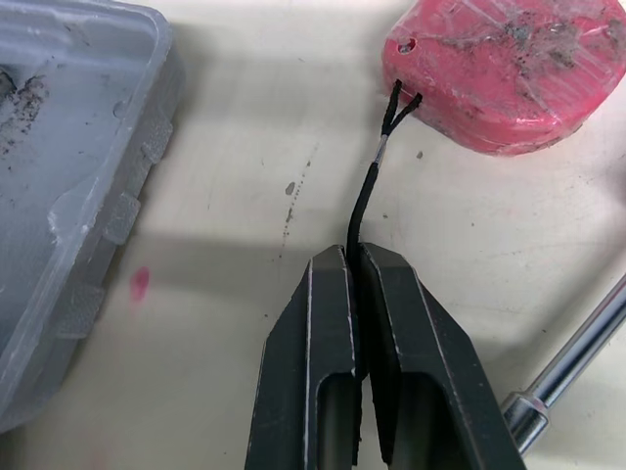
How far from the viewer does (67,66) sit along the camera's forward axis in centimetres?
12.6

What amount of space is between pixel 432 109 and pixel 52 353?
4.42 inches

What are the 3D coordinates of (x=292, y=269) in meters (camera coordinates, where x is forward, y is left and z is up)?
(0.101, 0.005, -0.009)

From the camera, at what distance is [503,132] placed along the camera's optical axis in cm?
9.7

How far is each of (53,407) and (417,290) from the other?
9.3 cm

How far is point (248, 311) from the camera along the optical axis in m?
0.10

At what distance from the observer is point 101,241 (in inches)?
3.71

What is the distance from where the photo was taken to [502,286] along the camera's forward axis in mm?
95

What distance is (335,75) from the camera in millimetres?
120

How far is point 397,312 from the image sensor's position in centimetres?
6.7

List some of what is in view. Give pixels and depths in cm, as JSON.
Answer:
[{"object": "tape measure", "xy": [499, 73], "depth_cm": 9.7}]

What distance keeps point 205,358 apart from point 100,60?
0.332 ft

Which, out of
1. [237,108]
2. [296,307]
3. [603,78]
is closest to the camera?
[296,307]

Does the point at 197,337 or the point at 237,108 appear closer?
the point at 197,337

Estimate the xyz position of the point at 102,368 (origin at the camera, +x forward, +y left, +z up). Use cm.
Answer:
(9.7, 5.4, -3.4)

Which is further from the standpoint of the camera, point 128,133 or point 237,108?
point 237,108

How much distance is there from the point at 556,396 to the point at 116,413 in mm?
102

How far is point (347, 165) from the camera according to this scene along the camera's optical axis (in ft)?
0.36
